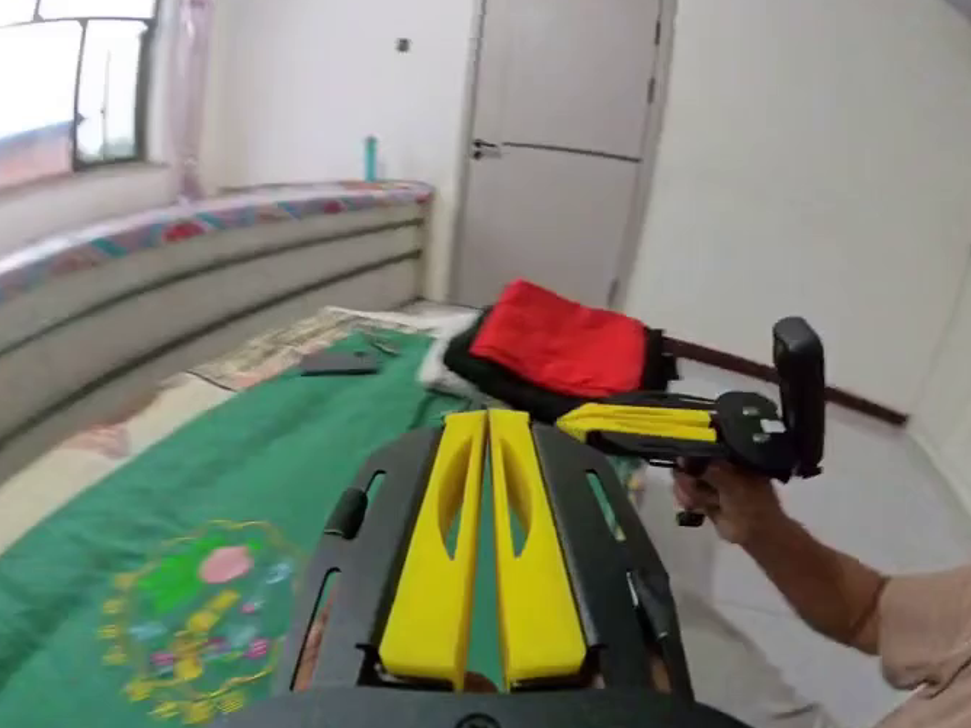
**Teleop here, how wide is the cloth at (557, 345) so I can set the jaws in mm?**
297

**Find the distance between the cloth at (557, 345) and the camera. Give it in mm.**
727

